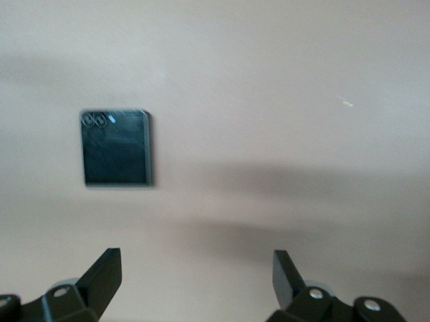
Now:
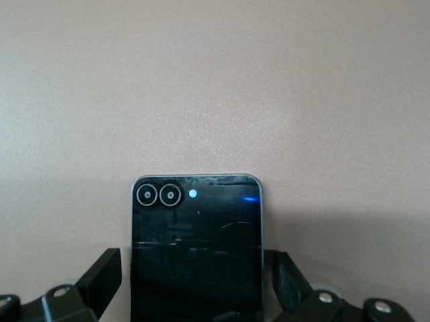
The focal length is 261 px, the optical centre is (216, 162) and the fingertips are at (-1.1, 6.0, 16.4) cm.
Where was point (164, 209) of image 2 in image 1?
[98, 129]
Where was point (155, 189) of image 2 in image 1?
[92, 117]
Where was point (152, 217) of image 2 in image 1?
[92, 133]
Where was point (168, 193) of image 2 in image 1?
[99, 120]
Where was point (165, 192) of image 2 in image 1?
[97, 119]
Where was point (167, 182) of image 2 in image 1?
[98, 113]
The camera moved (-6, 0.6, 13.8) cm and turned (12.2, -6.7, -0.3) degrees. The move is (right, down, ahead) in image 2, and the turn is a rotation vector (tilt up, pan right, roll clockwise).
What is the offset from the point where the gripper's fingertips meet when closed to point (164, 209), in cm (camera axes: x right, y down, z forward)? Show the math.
Same point in image 1: (98, 129)
Lens distortion: small
Without the rotation = (98, 129) rotated by (-12.2, 6.7, 0.3) degrees = (134, 185)
Parallax in x = 134 − 164 = -30 px
Pixels from centre = 134 − 216 = -82 px
Depth = (focal length × move right − pixels from centre × move ahead) ÷ parallax = (261 × (-6) − (-82) × 13.8) ÷ (-30) = (-1566 − (-1131.6)) ÷ (-30) = -434.4 ÷ (-30) = 14.5 cm
Right of the camera = (x − centre x) × depth ÷ focal length = (164 − 216) × 14.5 ÷ 261 = -2.9 cm
Down from the camera = (y − centre y) × depth ÷ focal length = (209 − 162) × 14.5 ÷ 261 = 2.6 cm
From the fingertips = (right, down, depth) − fingertips = (-2.9, 2.6, 14.5) − (-1.1, 6.0, 16.4) = (-1.8, -3.4, -1.9) cm
Between the fingers? no
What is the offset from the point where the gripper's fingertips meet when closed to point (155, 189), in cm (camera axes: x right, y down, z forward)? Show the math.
Same point in image 1: (92, 117)
Lens distortion: small
Without the rotation = (92, 117) rotated by (-12.2, 6.7, 0.3) degrees = (129, 173)
Parallax in x = 129 − 155 = -26 px
Pixels from centre = 129 − 216 = -87 px
Depth = (focal length × move right − pixels from centre × move ahead) ÷ parallax = (261 × (-6) − (-87) × 13.8) ÷ (-26) = (-1566 − (-1200.6)) ÷ (-26) = -365.4 ÷ (-26) = 14.1 cm
Right of the camera = (x − centre x) × depth ÷ focal length = (155 − 216) × 14.1 ÷ 261 = -3.3 cm
Down from the camera = (y − centre y) × depth ÷ focal length = (189 − 162) × 14.1 ÷ 261 = 1.5 cm
From the fingertips = (right, down, depth) − fingertips = (-3.3, 1.5, 14.1) − (-1.1, 6.0, 16.4) = (-2.2, -4.5, -2.3) cm
Between the fingers? no
